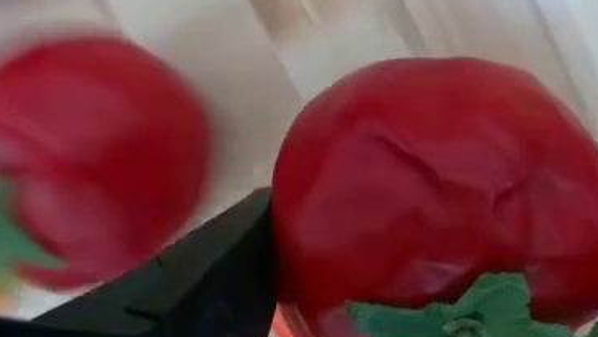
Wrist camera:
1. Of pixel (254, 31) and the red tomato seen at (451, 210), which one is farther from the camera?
pixel (254, 31)
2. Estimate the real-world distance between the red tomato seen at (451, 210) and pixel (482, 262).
approx. 0.9 centimeters
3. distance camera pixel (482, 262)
approx. 7.7 centimeters
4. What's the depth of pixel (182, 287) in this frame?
approx. 7.0 centimeters
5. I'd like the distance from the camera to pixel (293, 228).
approx. 8.9 centimeters
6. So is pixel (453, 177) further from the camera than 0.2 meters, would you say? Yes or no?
no
